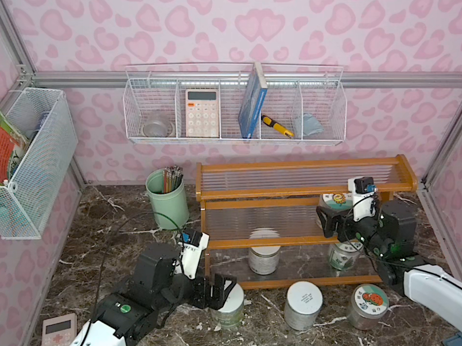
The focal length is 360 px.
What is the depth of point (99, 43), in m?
0.92
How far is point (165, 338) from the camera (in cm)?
89.4
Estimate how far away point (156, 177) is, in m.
1.06
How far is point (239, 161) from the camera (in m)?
1.22
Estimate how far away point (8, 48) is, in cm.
88.0
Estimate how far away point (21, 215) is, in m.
0.76
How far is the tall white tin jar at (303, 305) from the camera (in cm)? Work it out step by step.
Real size ≈ 8.4 cm
Edges: (285, 302), (321, 308)
Size in the image = √((321 - 285)² + (308 - 302)²) = 36 px
Depth = focal length · real size / size in the image = 360 · 8.4 / 36 = 84.0 cm
